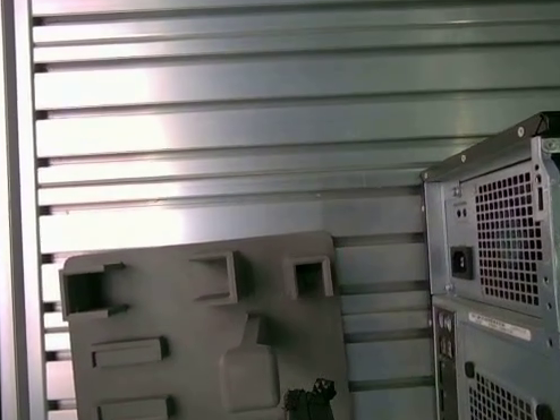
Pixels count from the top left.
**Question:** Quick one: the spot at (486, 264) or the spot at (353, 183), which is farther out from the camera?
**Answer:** It would be the spot at (353, 183).

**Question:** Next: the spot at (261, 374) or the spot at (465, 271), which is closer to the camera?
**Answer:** Closer: the spot at (261, 374)

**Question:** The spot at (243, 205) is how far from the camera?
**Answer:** Approximately 370 mm.

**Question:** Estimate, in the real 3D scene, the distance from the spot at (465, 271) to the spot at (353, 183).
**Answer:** The distance is about 111 mm.

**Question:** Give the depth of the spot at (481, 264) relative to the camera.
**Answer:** It's about 305 mm away.

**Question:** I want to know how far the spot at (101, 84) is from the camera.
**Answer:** 377 mm from the camera.

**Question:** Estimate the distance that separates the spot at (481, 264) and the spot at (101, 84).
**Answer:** That's roughly 327 mm.

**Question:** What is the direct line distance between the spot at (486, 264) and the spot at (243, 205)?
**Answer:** Just about 187 mm.

